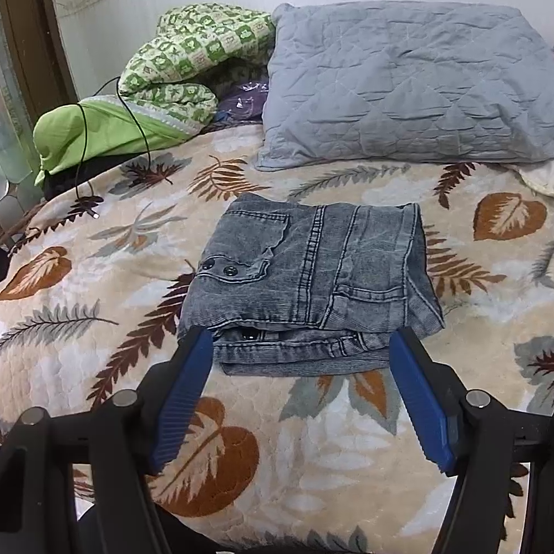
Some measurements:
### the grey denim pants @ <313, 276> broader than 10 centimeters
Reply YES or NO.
YES

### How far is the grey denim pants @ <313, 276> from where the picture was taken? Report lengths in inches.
13.0

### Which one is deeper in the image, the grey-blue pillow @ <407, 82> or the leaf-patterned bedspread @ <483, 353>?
grey-blue pillow

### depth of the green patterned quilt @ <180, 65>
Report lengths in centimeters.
63.7

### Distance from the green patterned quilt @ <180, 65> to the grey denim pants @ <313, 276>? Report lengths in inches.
22.8

